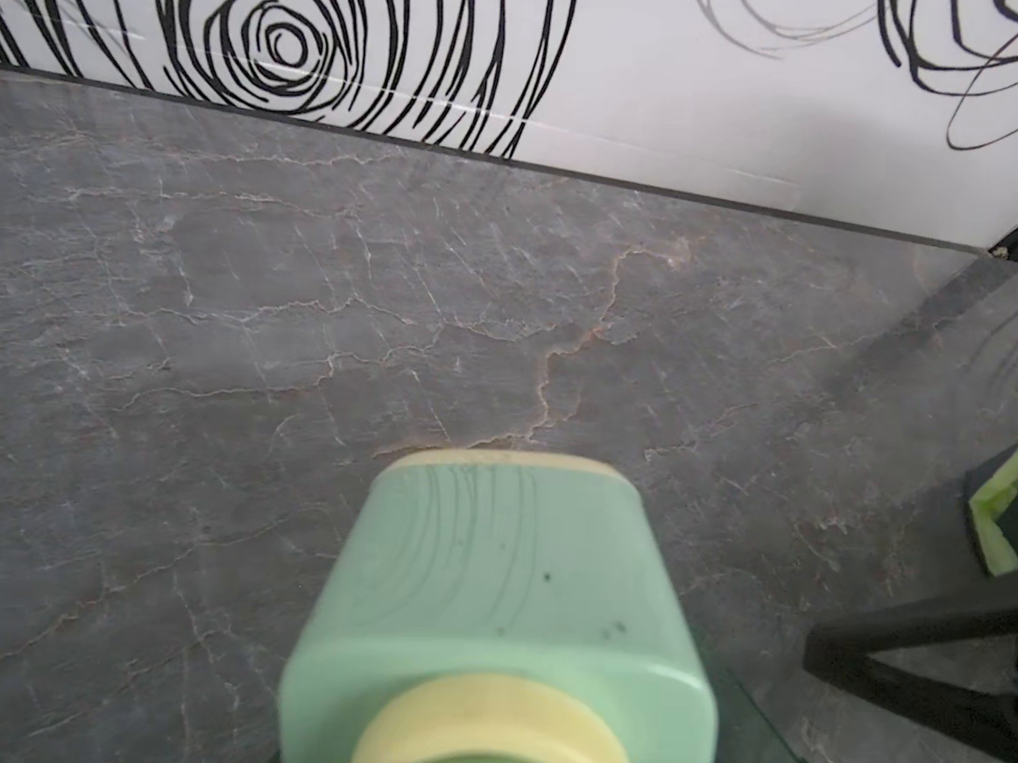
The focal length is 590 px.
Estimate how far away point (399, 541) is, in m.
0.088
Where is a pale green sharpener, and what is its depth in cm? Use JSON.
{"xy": [501, 567], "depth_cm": 8.2}
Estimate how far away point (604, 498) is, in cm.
10.0
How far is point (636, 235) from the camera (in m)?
0.355
